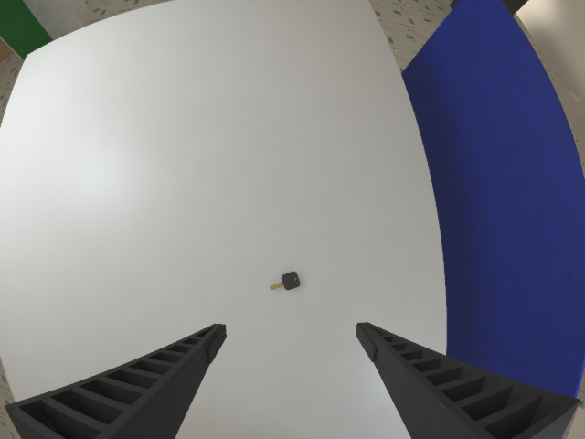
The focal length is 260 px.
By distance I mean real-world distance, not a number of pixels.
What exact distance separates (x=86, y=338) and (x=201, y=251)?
0.828ft

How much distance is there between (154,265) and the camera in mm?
320

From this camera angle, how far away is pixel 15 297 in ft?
0.88

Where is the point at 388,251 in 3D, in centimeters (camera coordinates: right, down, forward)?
(14.1, 4.7, 36.4)

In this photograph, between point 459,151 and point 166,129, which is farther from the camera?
point 459,151

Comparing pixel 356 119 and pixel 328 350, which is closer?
pixel 328 350

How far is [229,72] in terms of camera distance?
1.219 feet

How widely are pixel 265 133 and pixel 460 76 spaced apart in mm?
557

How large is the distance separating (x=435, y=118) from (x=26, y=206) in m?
1.01

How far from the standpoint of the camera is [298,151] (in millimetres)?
367

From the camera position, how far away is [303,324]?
1.099 feet

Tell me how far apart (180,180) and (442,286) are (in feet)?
1.44

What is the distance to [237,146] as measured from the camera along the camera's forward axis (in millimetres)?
356

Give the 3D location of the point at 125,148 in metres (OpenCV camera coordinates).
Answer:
(-0.258, -0.110, 0.335)

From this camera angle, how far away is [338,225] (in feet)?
1.18

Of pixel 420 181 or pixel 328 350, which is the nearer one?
pixel 328 350

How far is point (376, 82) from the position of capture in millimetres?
404

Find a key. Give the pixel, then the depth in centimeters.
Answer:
(288, 282), 33.7 centimeters
